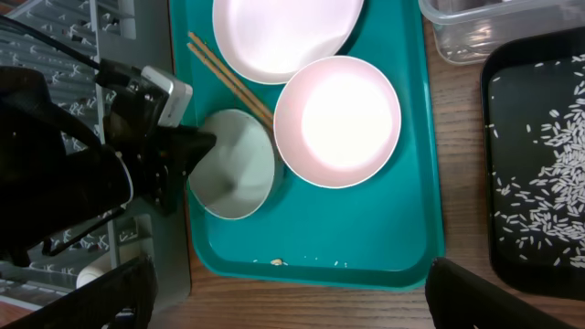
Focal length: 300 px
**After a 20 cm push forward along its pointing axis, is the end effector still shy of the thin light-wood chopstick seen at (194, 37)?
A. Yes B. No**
A.

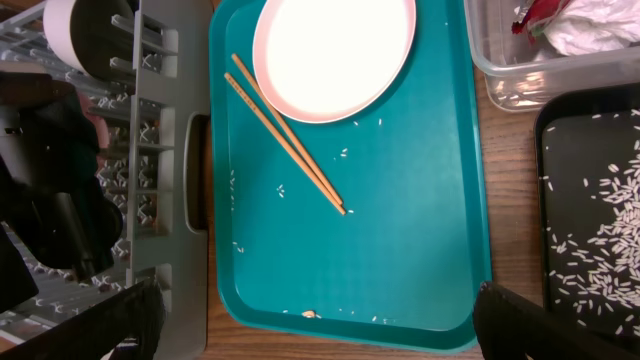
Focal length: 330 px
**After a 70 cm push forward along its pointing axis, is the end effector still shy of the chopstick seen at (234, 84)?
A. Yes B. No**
B.

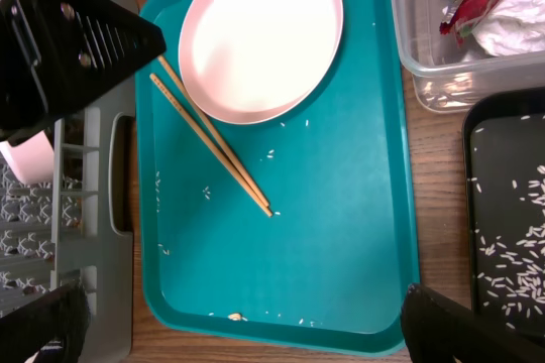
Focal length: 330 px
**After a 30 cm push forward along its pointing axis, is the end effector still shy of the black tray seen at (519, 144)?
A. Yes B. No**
B.

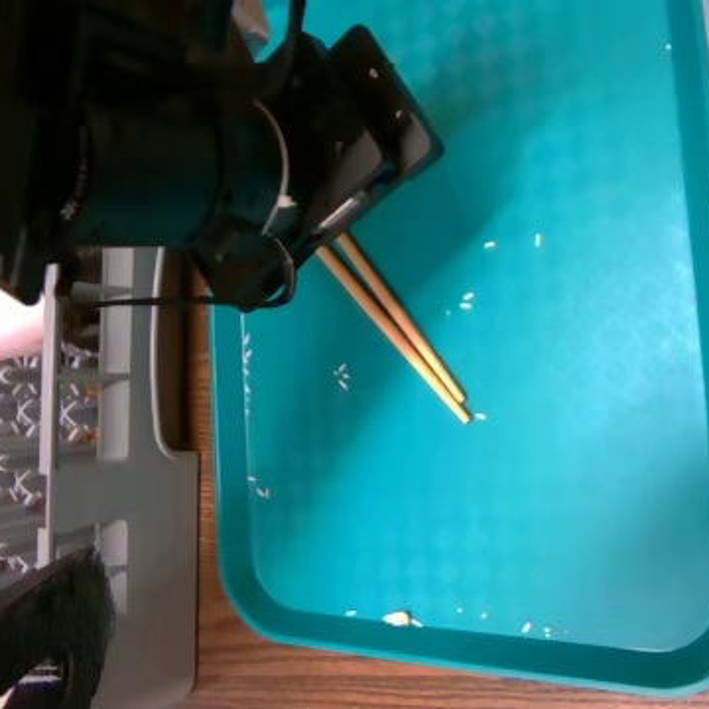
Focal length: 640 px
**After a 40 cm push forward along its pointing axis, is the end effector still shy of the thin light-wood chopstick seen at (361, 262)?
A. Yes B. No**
B.

